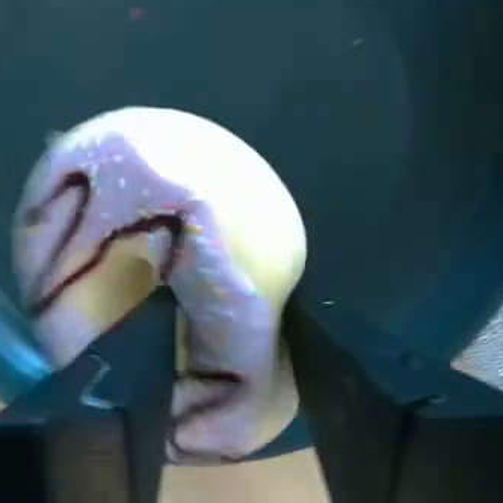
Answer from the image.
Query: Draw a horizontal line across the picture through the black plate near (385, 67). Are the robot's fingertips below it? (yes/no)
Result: Yes.
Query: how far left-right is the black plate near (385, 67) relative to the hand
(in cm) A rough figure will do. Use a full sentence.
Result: The horizontal offset in the image from the tool tip to the black plate near (385, 67) is 4 cm right.
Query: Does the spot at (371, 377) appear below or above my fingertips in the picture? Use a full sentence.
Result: In the picture, the spot at (371, 377) is below the fingertips.
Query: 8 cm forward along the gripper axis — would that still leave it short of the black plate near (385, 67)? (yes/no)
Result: No.
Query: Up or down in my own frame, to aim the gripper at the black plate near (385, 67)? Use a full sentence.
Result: In the end effector's frame, the vertical direction toward the black plate near (385, 67) is up.
